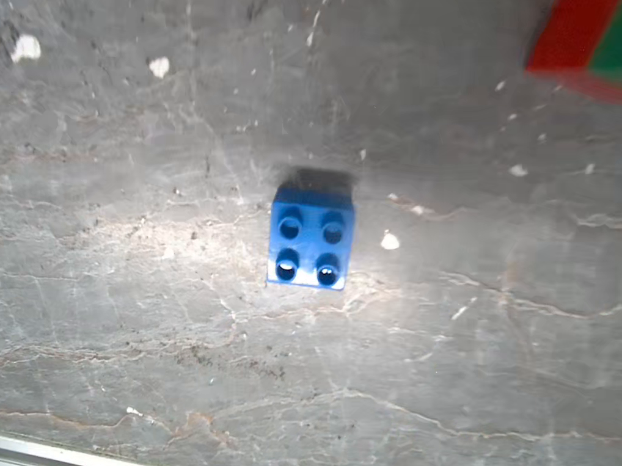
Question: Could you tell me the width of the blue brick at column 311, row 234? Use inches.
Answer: 1.2 inches.

